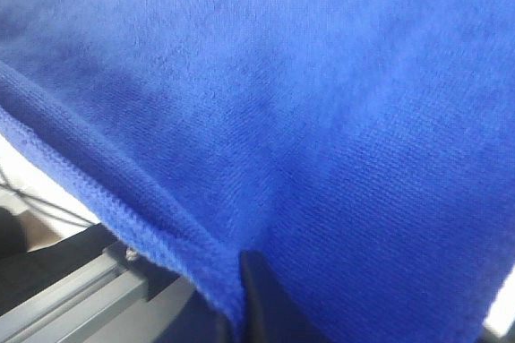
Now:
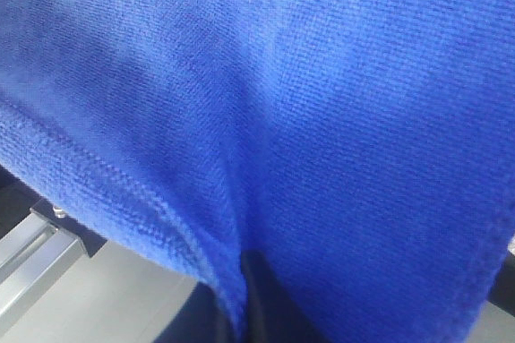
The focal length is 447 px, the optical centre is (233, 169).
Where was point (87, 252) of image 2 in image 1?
[147, 295]
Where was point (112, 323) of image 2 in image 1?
out of view
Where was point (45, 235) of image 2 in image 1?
[112, 275]
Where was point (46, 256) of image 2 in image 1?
[112, 292]
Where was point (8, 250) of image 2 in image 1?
[77, 283]
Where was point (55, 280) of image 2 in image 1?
[115, 316]
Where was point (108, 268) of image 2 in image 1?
[160, 315]
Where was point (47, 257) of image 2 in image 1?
[113, 293]
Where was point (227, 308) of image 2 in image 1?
on the gripper
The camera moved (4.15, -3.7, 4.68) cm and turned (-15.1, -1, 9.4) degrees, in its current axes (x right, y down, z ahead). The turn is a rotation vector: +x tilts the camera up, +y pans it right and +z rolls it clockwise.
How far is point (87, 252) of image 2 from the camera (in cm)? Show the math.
In image 1: (147, 295)
Lens distortion: small
Corrected for the turn = (147, 295) rotated by (15.1, 1, -9.4) degrees = (170, 185)
Shift in x = 170 − 87 = 83 px
Pixels from centre = 170 − 233 = -63 px
Depth = (focal length × move right − pixels from centre × move ahead) ÷ shift = (447 × 4.15 − (-63) × 4.68) ÷ 83 = (1855.05 − (-294.84)) ÷ 83 = 2149.89 ÷ 83 = 25.9 cm
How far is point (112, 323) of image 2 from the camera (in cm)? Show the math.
In image 1: out of view, so can't triangulate
Depth ≈ 26.6 cm
